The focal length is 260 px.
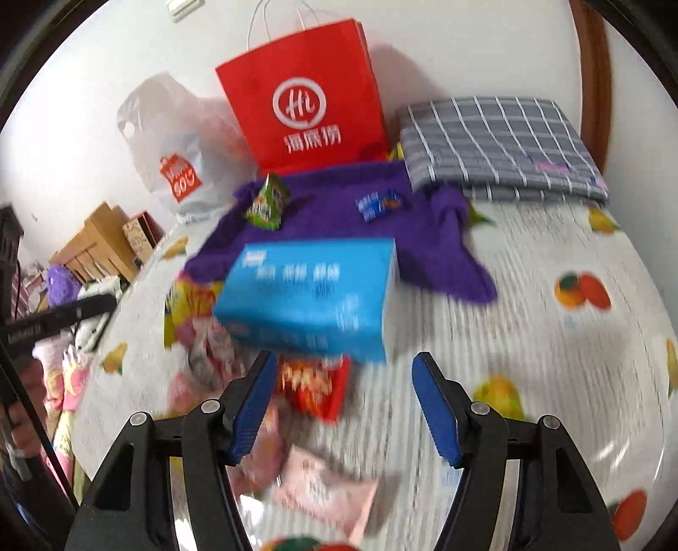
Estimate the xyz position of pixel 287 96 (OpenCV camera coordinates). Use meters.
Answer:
(-0.085, -0.286, 0.307)

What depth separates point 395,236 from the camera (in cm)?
29.4

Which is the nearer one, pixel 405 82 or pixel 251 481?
pixel 251 481

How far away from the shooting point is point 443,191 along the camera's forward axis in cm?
28.1

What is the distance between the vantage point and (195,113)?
32.8cm

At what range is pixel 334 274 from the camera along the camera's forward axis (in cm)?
19.9

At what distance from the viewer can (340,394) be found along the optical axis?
184 millimetres

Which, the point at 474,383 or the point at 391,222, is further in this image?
the point at 391,222

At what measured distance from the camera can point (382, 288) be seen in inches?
7.21

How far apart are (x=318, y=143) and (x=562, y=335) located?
411 mm

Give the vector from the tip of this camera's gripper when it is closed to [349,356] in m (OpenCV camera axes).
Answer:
(0.003, 0.018, 0.077)

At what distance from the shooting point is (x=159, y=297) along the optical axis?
0.34 m

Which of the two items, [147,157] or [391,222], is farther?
[147,157]

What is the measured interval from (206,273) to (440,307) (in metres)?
0.29

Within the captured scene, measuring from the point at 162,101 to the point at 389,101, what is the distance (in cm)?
41.1

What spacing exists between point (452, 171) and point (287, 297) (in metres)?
0.25

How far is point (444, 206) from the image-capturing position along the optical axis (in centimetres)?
26.0

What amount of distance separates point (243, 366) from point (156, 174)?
1.506 ft

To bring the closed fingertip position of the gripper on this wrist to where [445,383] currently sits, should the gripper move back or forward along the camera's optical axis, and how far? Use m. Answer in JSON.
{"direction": "back", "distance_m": 0.043}

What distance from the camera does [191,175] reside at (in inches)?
15.49

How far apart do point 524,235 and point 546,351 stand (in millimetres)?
153

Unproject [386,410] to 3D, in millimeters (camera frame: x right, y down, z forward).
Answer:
(31, 92, 180)

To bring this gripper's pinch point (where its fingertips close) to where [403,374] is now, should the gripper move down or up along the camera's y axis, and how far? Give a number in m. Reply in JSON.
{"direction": "down", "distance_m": 0.031}

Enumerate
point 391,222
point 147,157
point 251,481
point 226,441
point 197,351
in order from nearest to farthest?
1. point 226,441
2. point 251,481
3. point 197,351
4. point 391,222
5. point 147,157

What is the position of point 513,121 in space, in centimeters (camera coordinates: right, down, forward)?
(29.2, -28.8, 31.2)

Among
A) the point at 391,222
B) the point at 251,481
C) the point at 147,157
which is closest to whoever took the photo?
the point at 251,481

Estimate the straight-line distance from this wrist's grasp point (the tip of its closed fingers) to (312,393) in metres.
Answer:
0.07
